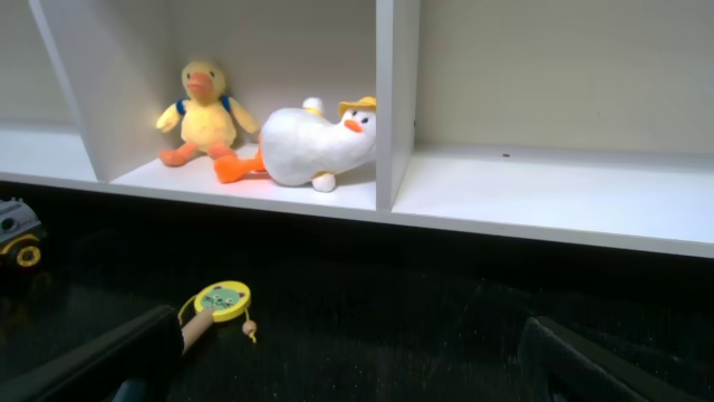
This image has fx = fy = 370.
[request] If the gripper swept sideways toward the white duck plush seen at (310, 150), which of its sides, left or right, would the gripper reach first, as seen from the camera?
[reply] right
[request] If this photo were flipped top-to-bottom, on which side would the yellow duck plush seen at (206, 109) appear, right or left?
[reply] left
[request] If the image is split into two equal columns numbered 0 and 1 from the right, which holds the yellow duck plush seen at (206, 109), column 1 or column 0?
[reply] column 1
